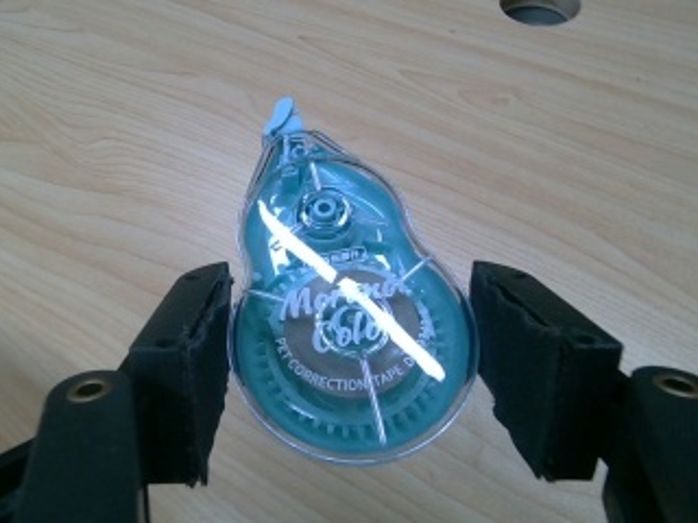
In three-dimensional space, how far apart are point column 424, row 402 and point column 522, row 59? 27.1 cm
Can you tell how far point column 480, row 186 is from the camera? 24.4 cm
If I'm looking through this camera, how far away is point column 365, row 214? 8.9 cm
how far away is point column 424, row 402 from the camera in this shot 8.0 cm
How far apart are point column 190, row 66 and point column 365, row 214 in real space, point to point? 26.6 cm
I want the depth gap: how far behind point column 291, row 225 is point column 190, row 66? 21.3 cm
Can you tell how far point column 22, row 70 is from the camera? 31.0 cm
Looking at this photo, what's the depth of point column 522, row 59? 29.1 cm
